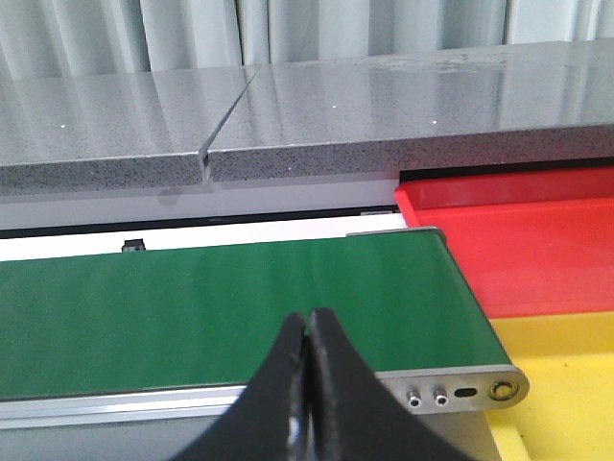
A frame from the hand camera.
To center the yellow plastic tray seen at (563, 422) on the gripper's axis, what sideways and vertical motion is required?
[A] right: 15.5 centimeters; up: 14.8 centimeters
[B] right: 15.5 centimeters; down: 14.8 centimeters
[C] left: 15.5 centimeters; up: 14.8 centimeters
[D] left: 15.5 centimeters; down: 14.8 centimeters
B
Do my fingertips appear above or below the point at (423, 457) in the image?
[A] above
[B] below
A
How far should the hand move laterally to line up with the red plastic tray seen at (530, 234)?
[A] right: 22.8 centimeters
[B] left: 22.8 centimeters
A
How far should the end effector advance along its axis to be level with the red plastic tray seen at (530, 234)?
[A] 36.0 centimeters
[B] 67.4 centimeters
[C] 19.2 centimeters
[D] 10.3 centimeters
A
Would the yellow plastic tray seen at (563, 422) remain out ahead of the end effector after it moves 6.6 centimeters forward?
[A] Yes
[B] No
A
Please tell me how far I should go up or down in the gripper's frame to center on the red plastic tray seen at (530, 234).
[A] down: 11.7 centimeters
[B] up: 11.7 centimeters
A
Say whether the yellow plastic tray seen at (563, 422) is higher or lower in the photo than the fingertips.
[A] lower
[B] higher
A
